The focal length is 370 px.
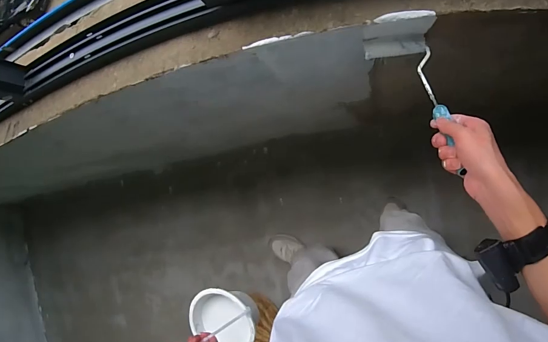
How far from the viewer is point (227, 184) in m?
1.89

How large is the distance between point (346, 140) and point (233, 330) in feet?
3.56

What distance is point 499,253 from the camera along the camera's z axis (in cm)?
36.9

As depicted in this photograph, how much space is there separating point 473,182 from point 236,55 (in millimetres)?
439

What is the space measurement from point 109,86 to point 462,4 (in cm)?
66.3

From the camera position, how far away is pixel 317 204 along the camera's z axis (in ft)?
5.62

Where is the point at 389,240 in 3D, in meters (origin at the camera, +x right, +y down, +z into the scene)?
(0.192, 0.118, 0.599)

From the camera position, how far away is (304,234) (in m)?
1.69

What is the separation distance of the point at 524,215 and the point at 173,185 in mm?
1818

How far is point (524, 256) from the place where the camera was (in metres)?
0.35

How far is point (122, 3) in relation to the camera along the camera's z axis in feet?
2.31

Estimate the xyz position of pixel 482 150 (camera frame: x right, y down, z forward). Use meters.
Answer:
(0.242, -0.026, 0.388)

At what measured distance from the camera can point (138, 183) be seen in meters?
2.02

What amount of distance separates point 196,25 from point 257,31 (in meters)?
0.12

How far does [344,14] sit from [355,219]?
120.1 cm

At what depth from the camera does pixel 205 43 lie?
62.8 centimetres

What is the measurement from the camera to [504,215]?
37.1cm

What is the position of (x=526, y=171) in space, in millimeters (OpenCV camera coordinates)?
(1239, -5, 1540)
